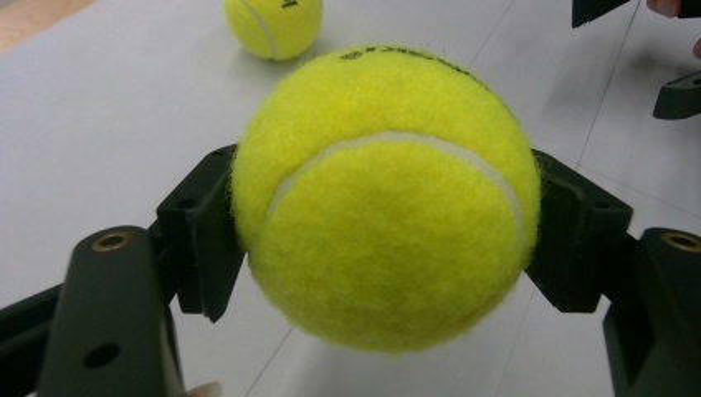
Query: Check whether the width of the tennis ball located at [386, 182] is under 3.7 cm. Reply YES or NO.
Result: NO
